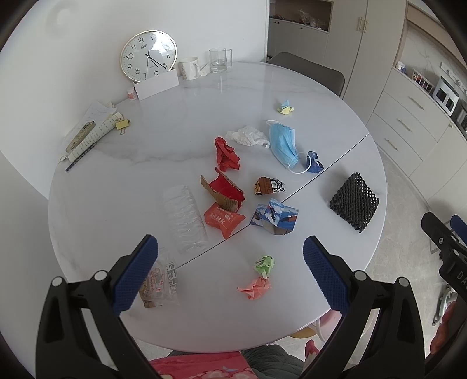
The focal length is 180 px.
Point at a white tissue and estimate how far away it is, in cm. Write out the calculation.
Location: (247, 136)
Opposite edges: (227, 132), (267, 139)
Apparent size = sqrt((267 - 227)^2 + (139 - 132)^2) = 41 px
True size: about 10.8 cm
Distance from the camera = focal length * true size / apparent size = 180 * 10.8 / 41 = 47.4 cm
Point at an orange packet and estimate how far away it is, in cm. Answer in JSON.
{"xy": [223, 219], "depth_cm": 33.0}
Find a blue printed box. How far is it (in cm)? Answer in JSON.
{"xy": [276, 215], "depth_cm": 31.7}
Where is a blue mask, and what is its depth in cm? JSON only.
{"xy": [282, 145], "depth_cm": 41.0}
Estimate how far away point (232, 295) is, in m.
0.281
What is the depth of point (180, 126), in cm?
51.9
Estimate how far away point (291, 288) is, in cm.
28.2
